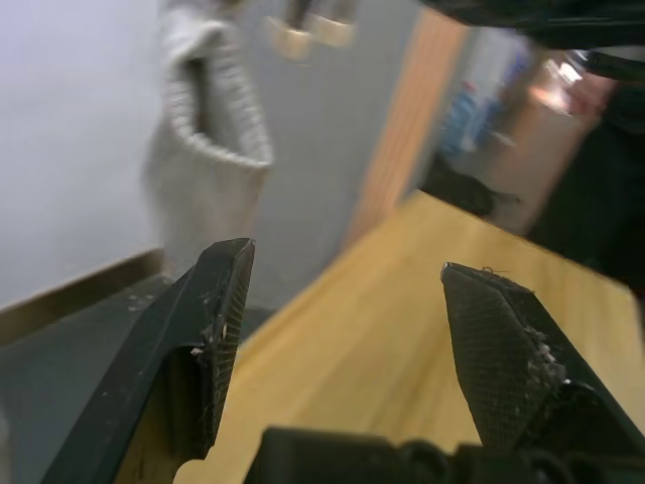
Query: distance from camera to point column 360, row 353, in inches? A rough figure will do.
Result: 12 inches
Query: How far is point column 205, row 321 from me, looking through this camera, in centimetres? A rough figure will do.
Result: 7 centimetres
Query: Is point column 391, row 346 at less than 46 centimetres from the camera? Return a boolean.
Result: true
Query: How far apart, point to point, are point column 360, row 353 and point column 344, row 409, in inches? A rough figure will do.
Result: 2 inches
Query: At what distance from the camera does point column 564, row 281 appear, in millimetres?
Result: 444 millimetres
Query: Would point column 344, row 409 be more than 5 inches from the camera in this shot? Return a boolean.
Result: true
